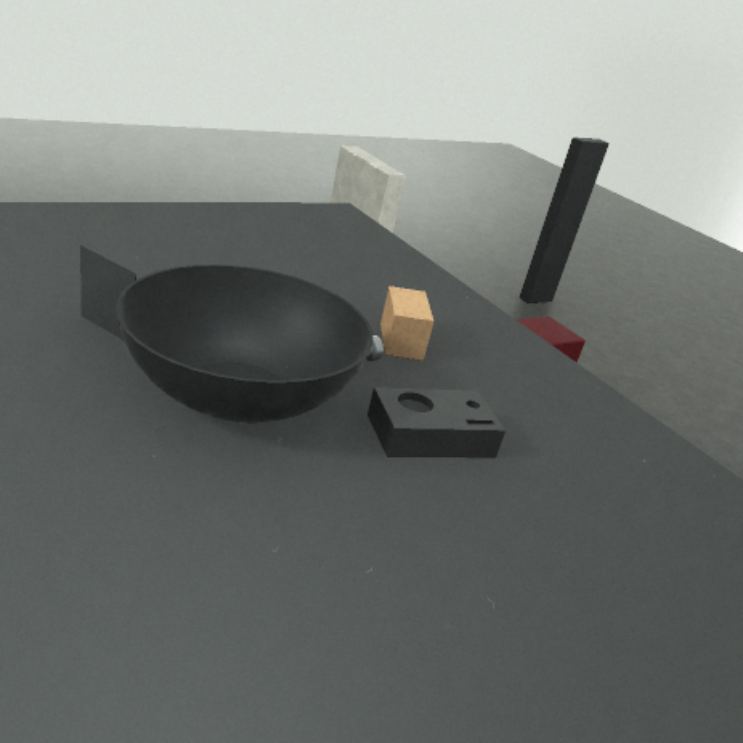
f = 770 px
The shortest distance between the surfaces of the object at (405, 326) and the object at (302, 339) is 7.0 centimeters.
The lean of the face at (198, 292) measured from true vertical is 24 deg.
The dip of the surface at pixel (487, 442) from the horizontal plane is 90 deg.
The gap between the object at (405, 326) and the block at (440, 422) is 9.5 centimeters.
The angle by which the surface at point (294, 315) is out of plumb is 30 deg.
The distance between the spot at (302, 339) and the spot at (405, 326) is 10.2 centimeters.
